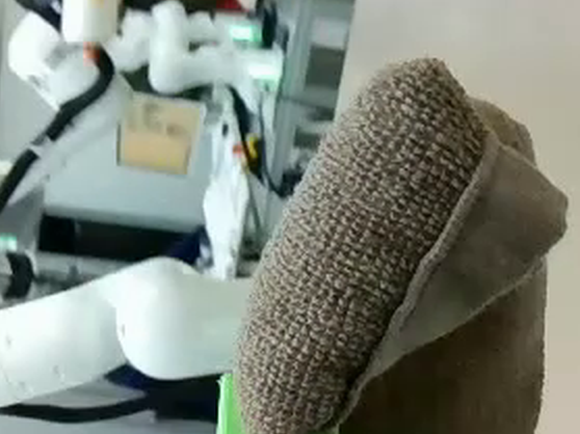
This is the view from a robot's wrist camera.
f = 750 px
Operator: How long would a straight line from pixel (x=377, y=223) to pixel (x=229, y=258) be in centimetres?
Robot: 220.5 centimeters.
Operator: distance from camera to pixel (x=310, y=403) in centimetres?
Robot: 12.4 centimeters.
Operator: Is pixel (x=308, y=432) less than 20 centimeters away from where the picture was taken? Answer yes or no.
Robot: Yes.
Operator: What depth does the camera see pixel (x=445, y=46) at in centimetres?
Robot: 64.4 centimeters.
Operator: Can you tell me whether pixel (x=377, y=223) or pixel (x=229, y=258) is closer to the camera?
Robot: Pixel (x=377, y=223).
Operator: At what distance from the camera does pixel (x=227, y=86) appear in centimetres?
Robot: 232.8 centimeters.
